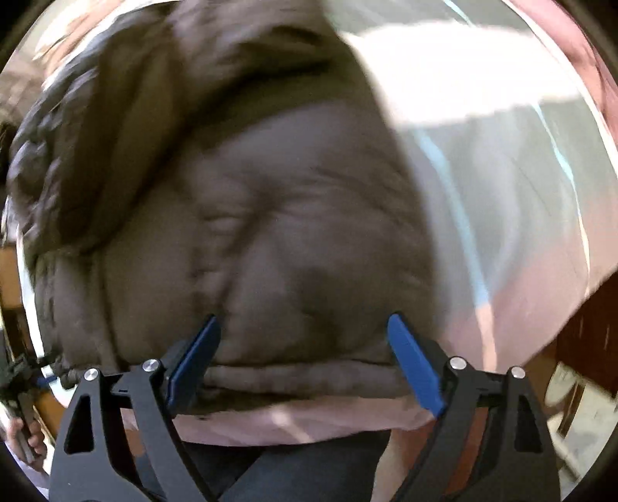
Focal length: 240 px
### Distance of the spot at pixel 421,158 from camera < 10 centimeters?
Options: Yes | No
No

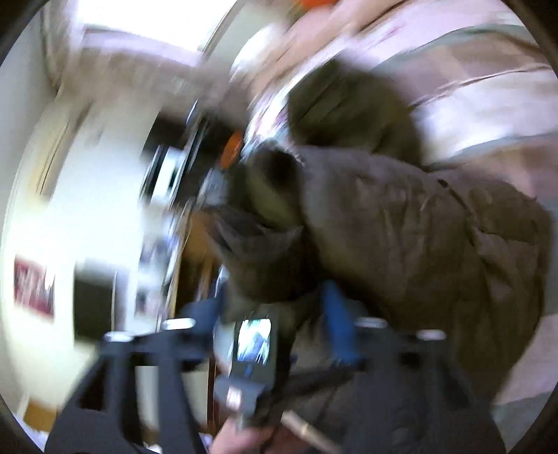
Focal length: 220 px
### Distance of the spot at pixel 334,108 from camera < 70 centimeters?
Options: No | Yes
Yes

